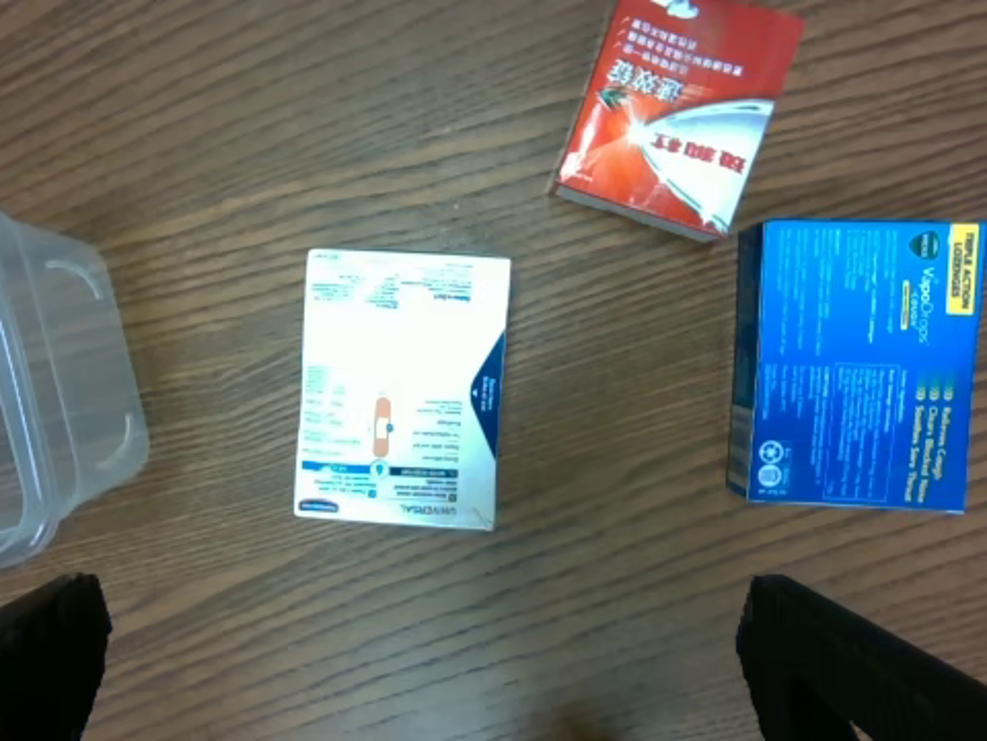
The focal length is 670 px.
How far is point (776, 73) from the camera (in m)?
0.253
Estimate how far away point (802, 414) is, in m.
0.261
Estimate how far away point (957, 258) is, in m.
0.252
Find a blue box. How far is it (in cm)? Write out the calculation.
Pixel: (860, 289)
Edge pixels: (850, 504), (863, 221)
Size in the image = sqrt((863 - 850)^2 + (504 - 221)^2) = 283 px
Physical size: about 11.1 cm
Distance = focal length * physical size / size in the image = 670 * 11.1 / 283 = 26.3 cm
